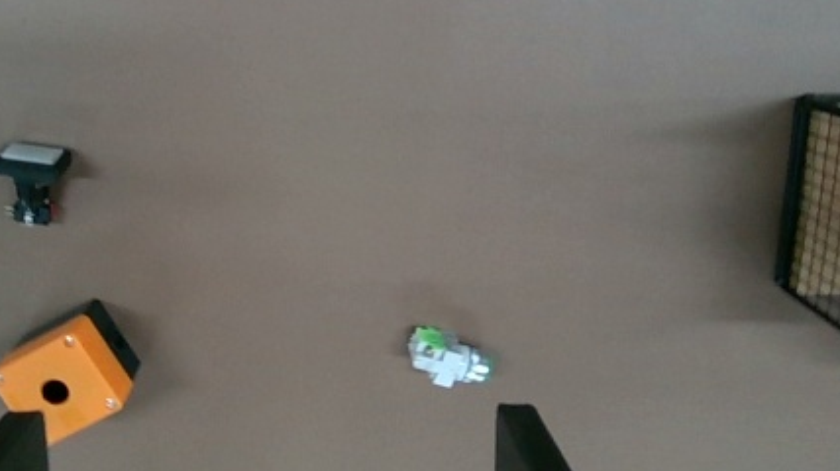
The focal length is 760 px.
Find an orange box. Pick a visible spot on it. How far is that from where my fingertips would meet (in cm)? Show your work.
Where the fingertips would meet: at (276, 425), depth ~ 16.4 cm
Orange box: at (61, 375), depth ~ 56.7 cm
Forward = object depth - fingertip depth = 56.7 - 16.4 = 40.3 cm
Right of the fingertips ~ -18.6 cm
Down from the fingertips ~ 11.6 cm
Total distance = sqrt(forward**2 + right**2 + down**2) = sqrt(40.3**2 + (-18.6)**2 + 11.6**2) = 45.9 cm
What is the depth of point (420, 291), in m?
0.62
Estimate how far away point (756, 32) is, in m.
0.57
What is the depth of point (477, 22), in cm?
56.9
